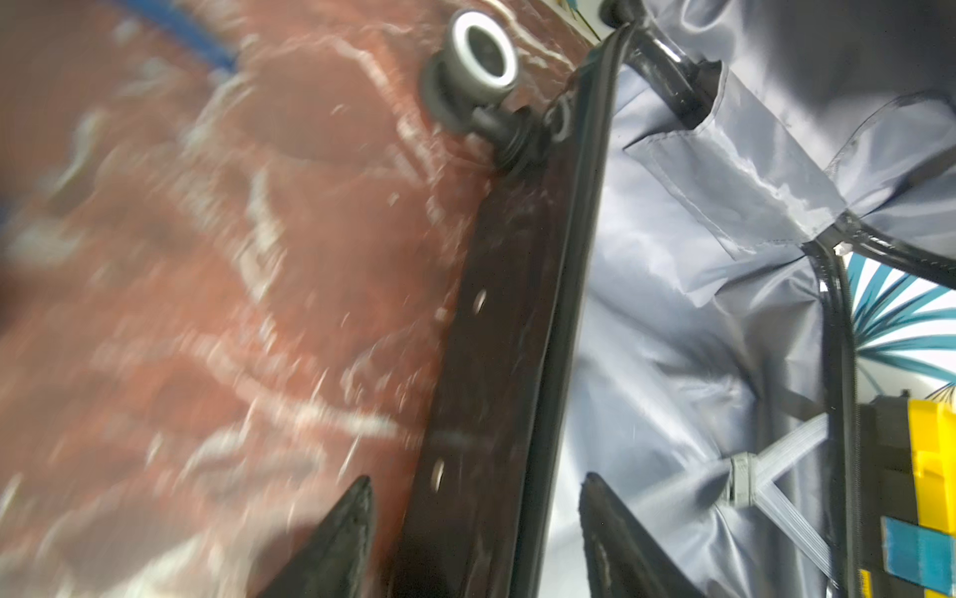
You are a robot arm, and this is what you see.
How far away from the fingertips is the spinner wheel @ 483,52?
(A) 25.4 centimeters (B) 55.6 centimeters (C) 11.6 centimeters
(A)
